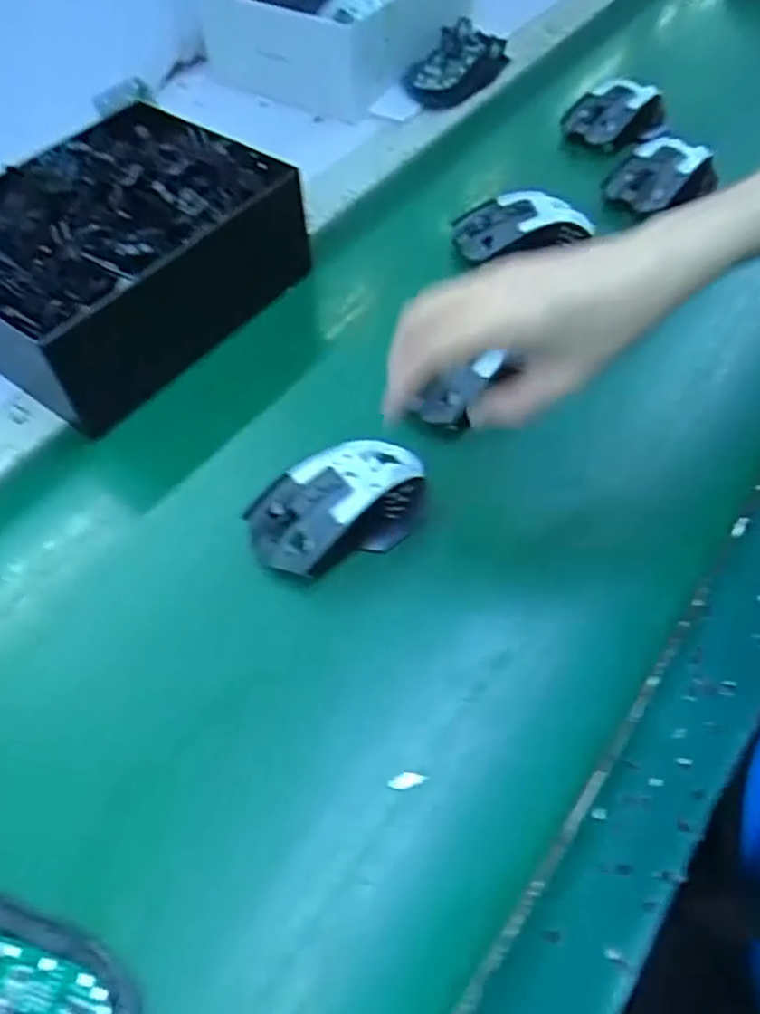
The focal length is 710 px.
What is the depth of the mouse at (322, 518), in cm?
42.9
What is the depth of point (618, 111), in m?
0.64
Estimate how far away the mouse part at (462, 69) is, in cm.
71.5
